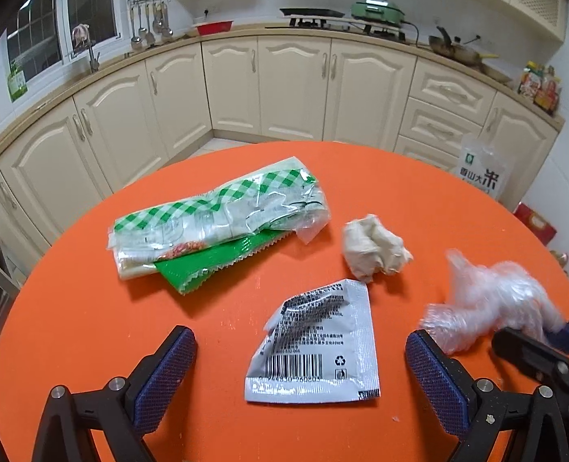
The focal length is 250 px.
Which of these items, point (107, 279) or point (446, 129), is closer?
point (107, 279)

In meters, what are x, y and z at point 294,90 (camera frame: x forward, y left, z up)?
(1.291, -0.043, 0.790)

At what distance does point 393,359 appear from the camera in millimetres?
114

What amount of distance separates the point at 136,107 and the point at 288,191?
1392mm

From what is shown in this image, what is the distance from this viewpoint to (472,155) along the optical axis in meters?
0.992

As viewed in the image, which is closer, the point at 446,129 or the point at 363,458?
the point at 363,458

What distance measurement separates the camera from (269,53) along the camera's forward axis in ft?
3.870

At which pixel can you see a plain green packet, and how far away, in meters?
(214,263), 0.140 meters

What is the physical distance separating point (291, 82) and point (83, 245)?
1390 mm

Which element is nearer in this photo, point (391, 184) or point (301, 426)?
point (301, 426)

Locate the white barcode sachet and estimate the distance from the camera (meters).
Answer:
(320, 352), 0.114 meters

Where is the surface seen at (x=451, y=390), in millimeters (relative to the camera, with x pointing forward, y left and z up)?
(65, -60, -56)

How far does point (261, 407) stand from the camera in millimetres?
101

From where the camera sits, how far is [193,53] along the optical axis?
1.285m

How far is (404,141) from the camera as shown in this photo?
122.3 centimetres

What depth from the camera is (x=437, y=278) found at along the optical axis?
14.8 cm

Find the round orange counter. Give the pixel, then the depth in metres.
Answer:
(96,320), 0.128 metres

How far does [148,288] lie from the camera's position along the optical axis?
14.5cm

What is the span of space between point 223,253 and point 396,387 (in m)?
0.120

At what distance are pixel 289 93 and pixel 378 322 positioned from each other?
1451 mm
